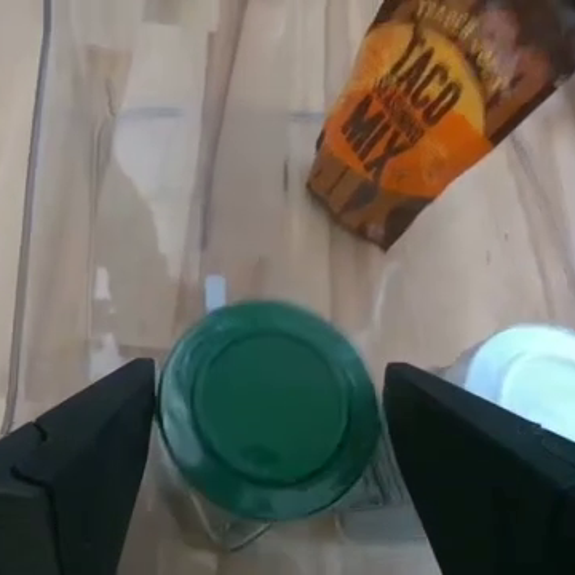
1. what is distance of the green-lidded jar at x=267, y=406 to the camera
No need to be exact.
I'd estimate 10 cm.
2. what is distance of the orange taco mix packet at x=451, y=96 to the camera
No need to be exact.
I'd estimate 19 cm.
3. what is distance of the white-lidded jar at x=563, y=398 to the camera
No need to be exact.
I'd estimate 11 cm.
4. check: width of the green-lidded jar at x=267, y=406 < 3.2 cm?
no
